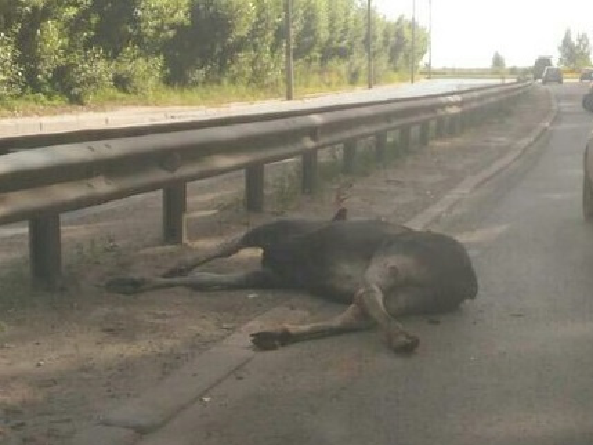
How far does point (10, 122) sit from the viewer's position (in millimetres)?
27967

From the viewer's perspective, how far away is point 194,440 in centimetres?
474

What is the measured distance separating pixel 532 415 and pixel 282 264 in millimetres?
2607

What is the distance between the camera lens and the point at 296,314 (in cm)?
696

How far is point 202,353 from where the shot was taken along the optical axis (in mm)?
6027

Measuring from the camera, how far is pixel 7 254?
895 centimetres

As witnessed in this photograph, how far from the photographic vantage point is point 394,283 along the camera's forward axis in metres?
6.62

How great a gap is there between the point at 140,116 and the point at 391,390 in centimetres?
2944

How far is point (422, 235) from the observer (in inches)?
268

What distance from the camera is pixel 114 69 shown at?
39.8 metres

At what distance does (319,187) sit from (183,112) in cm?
2526

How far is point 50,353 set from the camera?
5.90 m

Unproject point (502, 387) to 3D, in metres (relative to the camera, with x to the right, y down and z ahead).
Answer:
(0.90, 0.72, 5.44)

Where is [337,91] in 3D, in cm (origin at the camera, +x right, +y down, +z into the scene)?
(228, -717, 6867)

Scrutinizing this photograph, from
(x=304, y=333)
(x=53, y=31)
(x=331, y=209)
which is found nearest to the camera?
(x=304, y=333)

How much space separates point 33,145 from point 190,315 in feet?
5.15

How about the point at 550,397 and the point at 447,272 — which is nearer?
the point at 550,397

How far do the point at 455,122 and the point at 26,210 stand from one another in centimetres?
1803

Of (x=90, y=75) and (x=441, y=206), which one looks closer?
(x=441, y=206)

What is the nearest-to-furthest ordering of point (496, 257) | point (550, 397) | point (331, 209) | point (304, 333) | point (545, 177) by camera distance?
point (550, 397) < point (304, 333) < point (496, 257) < point (331, 209) < point (545, 177)

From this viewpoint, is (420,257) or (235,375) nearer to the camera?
(235,375)

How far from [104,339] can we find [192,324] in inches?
24.0

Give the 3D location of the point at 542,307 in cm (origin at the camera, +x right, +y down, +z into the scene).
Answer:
(143, 49, 722)
